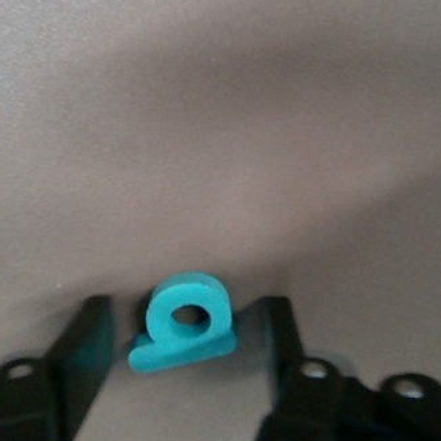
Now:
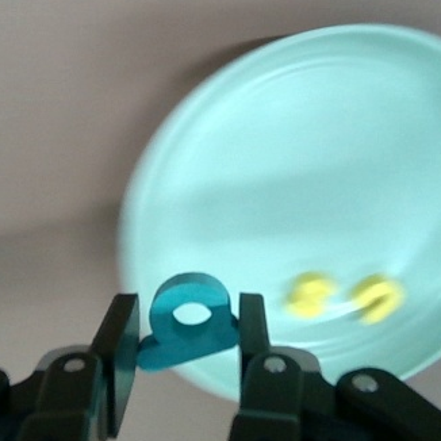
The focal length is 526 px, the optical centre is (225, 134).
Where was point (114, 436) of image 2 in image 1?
on the gripper
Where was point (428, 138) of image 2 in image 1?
out of view
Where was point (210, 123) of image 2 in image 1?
out of view
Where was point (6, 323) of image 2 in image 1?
out of view
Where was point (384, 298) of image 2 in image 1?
out of view
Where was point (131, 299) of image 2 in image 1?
on the gripper
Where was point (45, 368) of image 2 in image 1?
on the gripper
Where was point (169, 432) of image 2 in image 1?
out of view
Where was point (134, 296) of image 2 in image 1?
on the gripper
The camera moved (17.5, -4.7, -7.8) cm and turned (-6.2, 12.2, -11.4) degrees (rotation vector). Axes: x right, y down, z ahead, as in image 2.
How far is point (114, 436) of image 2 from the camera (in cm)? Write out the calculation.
Same point in image 1: it moves with the camera, so can't triangulate
Depth ≈ 12.8 cm
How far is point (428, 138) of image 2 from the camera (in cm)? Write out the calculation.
Same point in image 1: out of view, so can't triangulate
Depth ≈ 25.7 cm
